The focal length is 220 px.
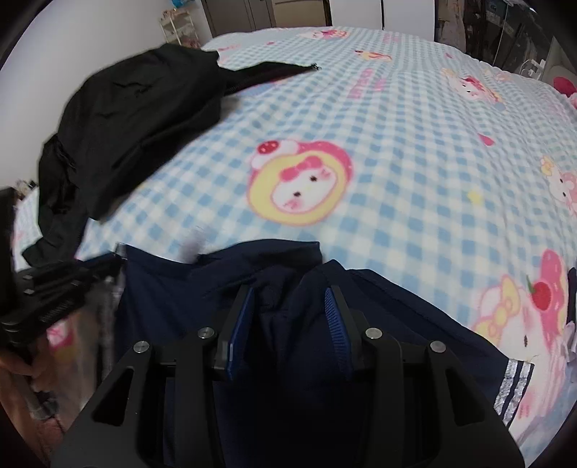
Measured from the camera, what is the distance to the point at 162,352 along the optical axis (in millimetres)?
63

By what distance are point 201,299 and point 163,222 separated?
0.10 meters

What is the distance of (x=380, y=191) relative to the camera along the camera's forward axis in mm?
185

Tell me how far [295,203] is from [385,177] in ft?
0.30

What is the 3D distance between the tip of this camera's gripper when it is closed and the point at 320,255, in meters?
0.04

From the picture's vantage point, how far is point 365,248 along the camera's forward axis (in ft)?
0.52

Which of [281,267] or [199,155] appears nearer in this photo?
[281,267]

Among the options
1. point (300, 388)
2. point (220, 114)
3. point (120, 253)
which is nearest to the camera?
point (300, 388)

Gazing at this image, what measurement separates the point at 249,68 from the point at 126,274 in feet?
1.46

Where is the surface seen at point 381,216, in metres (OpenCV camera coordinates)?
(0.077, -0.014, 0.170)

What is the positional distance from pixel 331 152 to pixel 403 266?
139 mm

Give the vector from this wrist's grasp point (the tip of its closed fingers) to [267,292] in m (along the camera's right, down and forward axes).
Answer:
(-0.013, -0.001, 0.000)

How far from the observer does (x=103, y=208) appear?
0.22 m

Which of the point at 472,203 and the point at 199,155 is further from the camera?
the point at 199,155

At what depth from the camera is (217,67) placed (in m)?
0.26

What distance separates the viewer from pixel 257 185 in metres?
0.21

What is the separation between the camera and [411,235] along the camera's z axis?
157 millimetres

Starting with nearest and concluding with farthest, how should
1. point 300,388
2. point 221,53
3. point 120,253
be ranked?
point 300,388 → point 120,253 → point 221,53

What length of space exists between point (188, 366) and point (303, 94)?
1.298 ft

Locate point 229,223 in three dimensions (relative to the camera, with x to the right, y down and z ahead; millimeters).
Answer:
(-51, -10, 189)

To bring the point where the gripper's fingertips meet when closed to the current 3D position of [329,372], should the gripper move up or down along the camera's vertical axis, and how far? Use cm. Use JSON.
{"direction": "down", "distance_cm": 4.6}

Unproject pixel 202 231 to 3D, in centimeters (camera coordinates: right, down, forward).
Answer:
(-7.6, -0.3, 19.0)

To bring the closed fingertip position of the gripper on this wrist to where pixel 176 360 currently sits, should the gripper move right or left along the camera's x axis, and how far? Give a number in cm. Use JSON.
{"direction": "left", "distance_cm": 3.9}

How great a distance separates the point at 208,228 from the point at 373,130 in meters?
0.22

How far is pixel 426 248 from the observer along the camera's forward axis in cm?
14.9

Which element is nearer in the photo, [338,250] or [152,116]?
[338,250]

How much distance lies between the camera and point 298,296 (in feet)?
0.41
